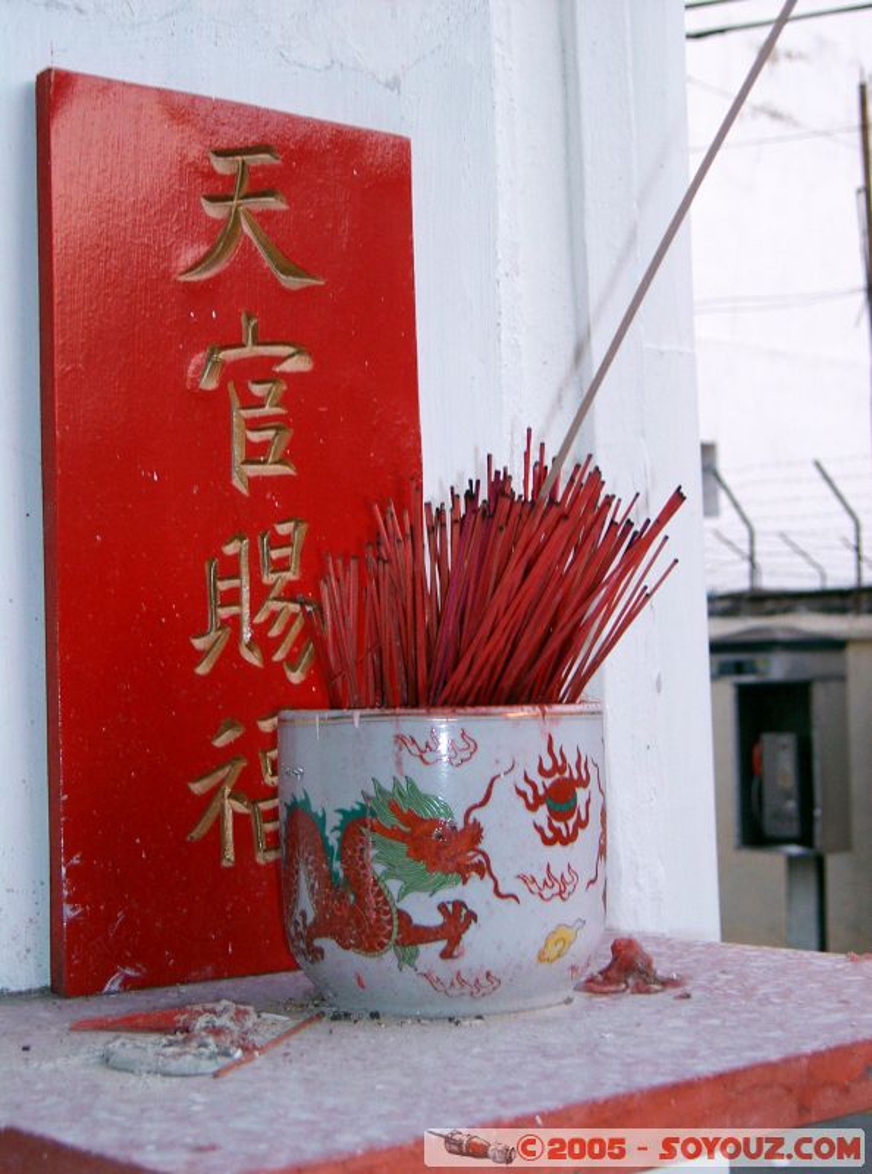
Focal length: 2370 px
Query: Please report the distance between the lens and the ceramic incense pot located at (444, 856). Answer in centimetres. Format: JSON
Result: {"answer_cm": 105.8}
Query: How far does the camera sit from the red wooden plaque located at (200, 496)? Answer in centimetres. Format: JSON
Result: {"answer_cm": 121.7}
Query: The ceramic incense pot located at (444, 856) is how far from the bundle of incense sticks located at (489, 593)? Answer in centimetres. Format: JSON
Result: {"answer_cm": 12.1}
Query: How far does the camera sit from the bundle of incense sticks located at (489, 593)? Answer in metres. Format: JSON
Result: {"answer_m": 1.081}
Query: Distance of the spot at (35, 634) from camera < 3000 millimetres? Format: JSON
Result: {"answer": true}
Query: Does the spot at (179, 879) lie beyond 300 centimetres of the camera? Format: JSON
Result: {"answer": false}
